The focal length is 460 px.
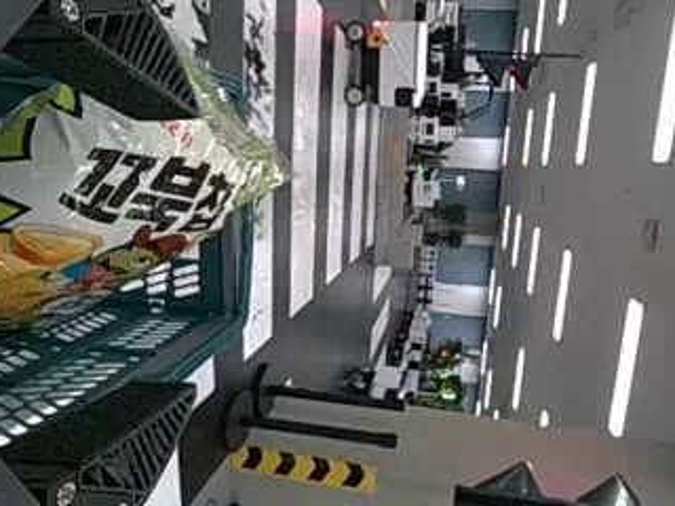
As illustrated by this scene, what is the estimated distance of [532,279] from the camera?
8152 mm

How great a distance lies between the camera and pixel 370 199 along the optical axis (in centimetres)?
592.2

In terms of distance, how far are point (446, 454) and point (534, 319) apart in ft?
18.787

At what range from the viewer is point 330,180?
399.0cm

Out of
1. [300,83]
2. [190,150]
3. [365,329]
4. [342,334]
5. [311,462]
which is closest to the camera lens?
[190,150]

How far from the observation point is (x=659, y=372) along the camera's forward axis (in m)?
3.209

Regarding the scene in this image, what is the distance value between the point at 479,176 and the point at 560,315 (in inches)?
334.62

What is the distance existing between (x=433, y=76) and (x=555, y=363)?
549.0 centimetres

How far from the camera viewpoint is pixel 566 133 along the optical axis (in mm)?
6526

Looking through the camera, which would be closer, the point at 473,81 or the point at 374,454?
the point at 374,454

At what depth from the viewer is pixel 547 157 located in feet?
25.201

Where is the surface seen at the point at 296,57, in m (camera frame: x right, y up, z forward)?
(-0.261, 1.262, 2.965)

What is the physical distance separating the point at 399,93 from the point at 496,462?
3083 mm

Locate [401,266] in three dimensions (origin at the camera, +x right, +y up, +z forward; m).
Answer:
(0.959, -0.202, 6.727)

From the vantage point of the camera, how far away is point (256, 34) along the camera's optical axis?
2.389m

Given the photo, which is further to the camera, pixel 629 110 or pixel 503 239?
pixel 503 239

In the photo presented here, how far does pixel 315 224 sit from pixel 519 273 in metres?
7.109

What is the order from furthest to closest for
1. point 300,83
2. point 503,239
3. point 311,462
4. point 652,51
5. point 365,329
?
point 503,239 > point 365,329 > point 652,51 > point 300,83 > point 311,462

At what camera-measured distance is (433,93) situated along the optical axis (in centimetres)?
856.3

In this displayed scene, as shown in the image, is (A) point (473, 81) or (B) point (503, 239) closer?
(A) point (473, 81)

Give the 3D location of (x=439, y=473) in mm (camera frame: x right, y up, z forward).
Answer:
(550, -1183, 2415)

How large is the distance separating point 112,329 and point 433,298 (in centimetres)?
1480.5

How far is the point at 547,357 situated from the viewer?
6.515 meters
